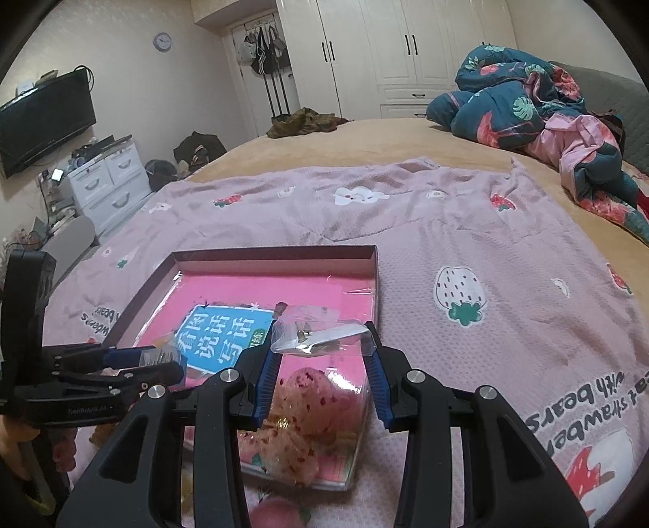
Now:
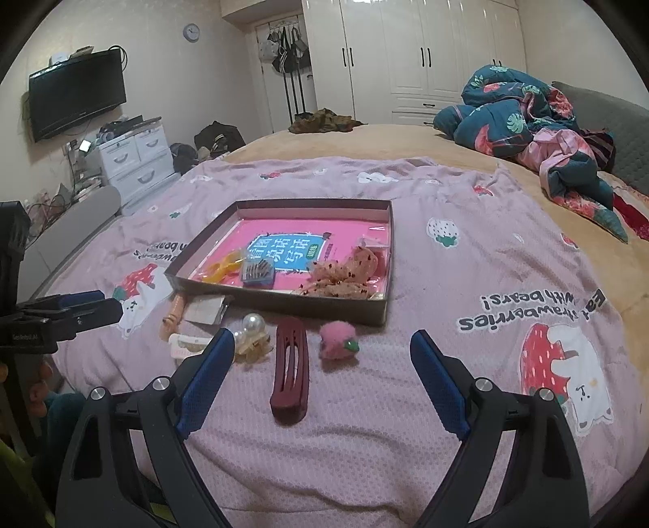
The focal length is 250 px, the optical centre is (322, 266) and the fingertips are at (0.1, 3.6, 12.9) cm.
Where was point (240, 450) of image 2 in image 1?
out of view
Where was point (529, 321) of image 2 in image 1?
[572, 449]
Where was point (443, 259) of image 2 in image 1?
[459, 352]
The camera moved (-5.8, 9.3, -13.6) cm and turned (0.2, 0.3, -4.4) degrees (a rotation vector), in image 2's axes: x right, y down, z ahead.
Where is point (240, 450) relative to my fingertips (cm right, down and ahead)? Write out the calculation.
Same point in image 1: out of view, so can't triangulate
Depth ≈ 15.5 cm
Right of the camera ≈ -6.7 cm
Down from the camera ≈ 15.1 cm
From the fingertips = (right, down, depth) - fingertips = (-6.7, 15.1, 15.5) - (0.1, 3.6, 12.9) = (-6.8, 11.5, 2.6) cm
Between the fingers? no
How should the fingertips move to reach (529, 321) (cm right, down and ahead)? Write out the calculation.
Same point in image 1: (572, 449)
Lens distortion: too large to triangulate
Depth ≈ 20.9 cm
Right of the camera ≈ 24.1 cm
Down from the camera ≈ 6.3 cm
From the fingertips = (right, down, depth) - fingertips = (24.1, 6.3, 20.9) - (0.1, 3.6, 12.9) = (24.0, 2.7, 8.0) cm
Between the fingers? no
